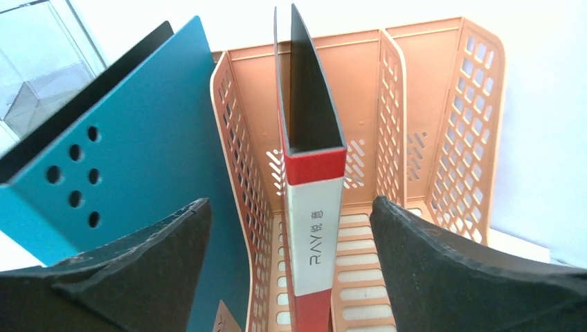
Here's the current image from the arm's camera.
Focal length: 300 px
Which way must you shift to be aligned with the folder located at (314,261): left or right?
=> right
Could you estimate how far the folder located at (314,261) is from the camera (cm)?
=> approx. 14.3 centimetres
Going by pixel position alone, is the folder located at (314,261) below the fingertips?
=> yes
